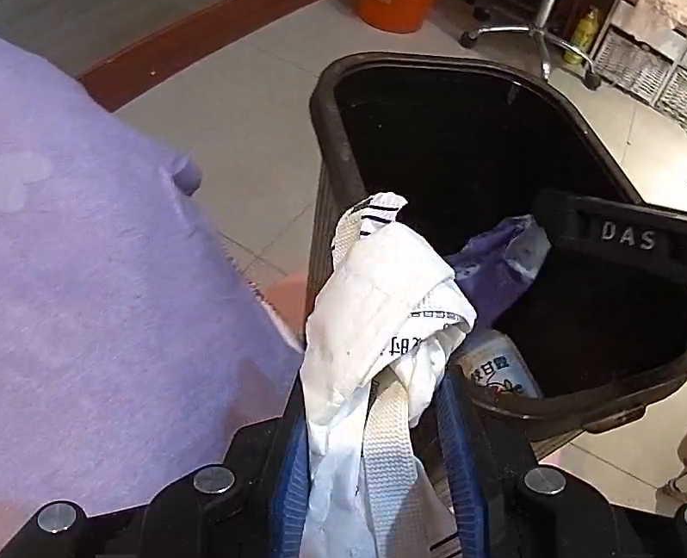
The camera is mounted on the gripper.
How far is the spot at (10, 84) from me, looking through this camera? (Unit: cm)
22.2

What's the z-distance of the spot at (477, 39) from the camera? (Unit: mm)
1683

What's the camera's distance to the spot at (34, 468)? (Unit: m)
0.138

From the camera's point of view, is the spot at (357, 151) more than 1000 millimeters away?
Nope

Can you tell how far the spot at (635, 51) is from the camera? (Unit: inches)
60.3

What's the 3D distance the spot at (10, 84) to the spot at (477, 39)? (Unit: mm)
1759

